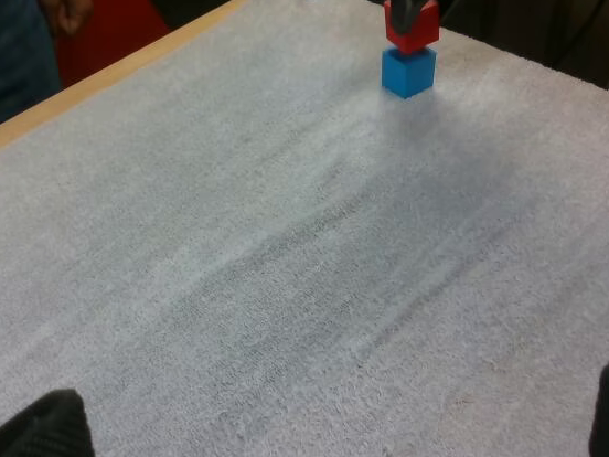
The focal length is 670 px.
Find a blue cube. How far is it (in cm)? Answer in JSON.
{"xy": [406, 74], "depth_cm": 68.5}
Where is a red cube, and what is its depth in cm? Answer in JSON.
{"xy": [424, 34], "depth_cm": 65.8}
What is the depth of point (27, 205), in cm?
63.2
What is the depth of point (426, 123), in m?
0.674
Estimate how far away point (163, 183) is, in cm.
64.0
